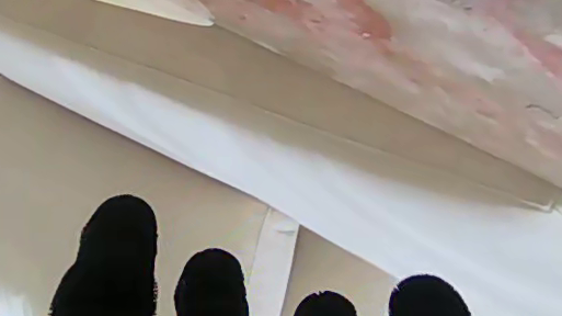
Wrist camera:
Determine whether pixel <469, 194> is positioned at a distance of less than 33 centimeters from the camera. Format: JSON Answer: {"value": false}
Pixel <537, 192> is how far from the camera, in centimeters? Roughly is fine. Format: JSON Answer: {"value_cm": 53}
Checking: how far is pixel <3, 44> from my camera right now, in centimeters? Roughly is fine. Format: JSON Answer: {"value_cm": 69}
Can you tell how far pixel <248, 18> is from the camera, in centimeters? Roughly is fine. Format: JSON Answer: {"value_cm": 53}
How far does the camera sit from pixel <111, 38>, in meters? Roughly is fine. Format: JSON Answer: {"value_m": 0.67}
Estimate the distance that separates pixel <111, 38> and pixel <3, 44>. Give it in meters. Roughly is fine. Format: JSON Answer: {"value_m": 0.14}
